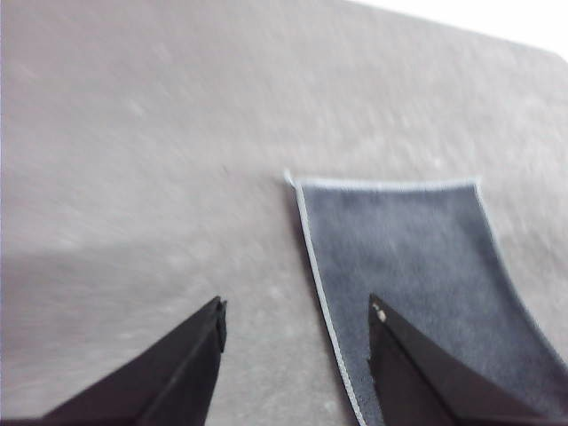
- How far is the cloth seen at (417, 257) from me, looking through this camera?
- 39.3 cm
- What's the camera's distance to the spot at pixel (485, 24)?
- 74.0 cm
- Say whether the spot at pixel (466, 145) is located less than 120 cm from the camera that shot this.
- yep
- The spot at pixel (70, 105) — depth?
- 30.9 cm
- If I drew a straight line from the spot at pixel (466, 145) to the spot at pixel (459, 215), how long would it be?
- 12.7 cm
- Is distance camera to the spot at pixel (526, 177) smaller than 30 cm?
- nope
